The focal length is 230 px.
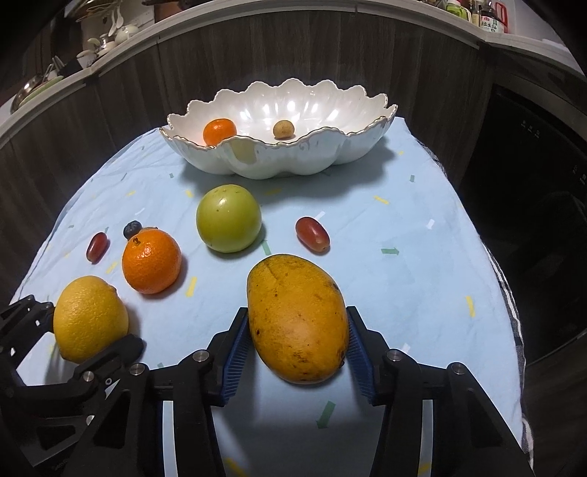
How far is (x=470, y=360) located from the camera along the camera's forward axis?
0.097 m

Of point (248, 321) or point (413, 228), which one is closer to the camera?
point (248, 321)

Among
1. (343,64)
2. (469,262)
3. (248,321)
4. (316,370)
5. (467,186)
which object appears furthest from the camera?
(467,186)

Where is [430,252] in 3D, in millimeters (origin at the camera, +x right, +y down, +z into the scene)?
(101, -1, 150)

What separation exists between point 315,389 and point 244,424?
0.042 meters

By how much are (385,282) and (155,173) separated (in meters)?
0.308

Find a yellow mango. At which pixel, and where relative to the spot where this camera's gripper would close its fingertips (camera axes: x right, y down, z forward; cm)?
(297, 319), offset (-0.1, -0.9, -3.7)

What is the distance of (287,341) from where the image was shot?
8.8 cm

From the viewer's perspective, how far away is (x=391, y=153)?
24.9 centimetres

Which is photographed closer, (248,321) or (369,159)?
(248,321)

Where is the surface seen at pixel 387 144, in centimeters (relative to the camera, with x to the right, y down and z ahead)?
(12.3, -14.7, 26.4)

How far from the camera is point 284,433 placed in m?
0.086

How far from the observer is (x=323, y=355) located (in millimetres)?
86

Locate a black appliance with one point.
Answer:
(532,220)

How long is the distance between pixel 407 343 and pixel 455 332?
0.036 meters

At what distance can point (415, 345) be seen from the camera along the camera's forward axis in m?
0.110

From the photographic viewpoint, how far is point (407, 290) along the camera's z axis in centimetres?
13.4

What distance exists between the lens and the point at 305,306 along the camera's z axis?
0.097 metres

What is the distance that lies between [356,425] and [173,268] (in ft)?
0.473
